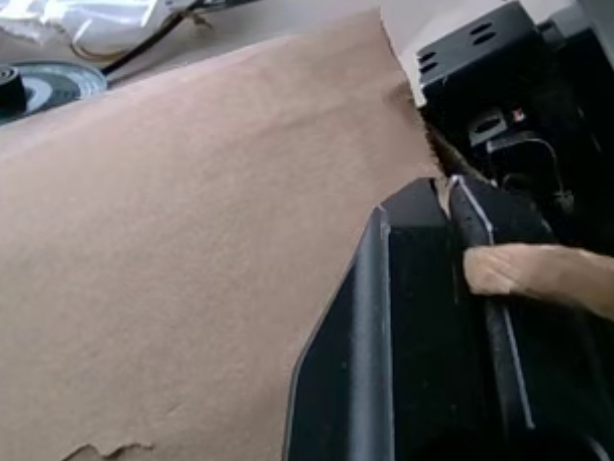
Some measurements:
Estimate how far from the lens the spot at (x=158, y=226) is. 154 millimeters
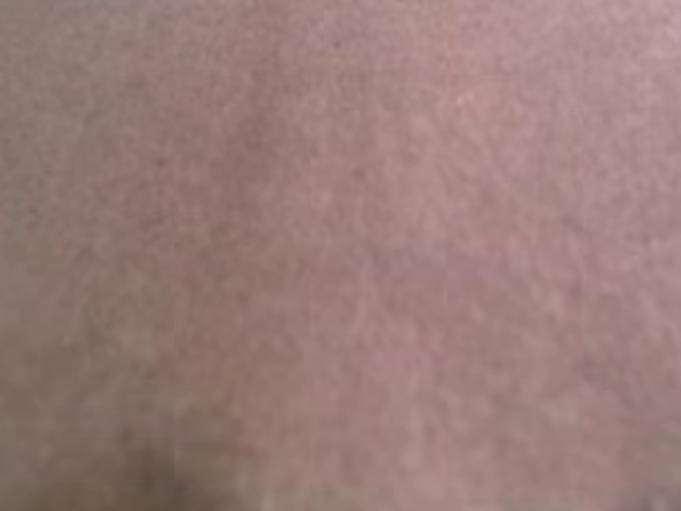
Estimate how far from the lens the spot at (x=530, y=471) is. 97 millimeters
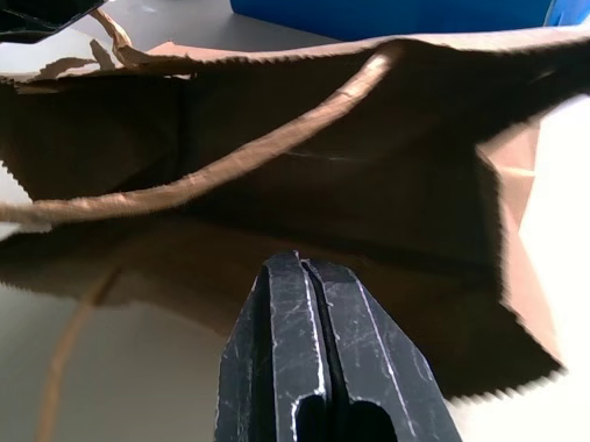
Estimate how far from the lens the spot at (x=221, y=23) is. 471 millimeters
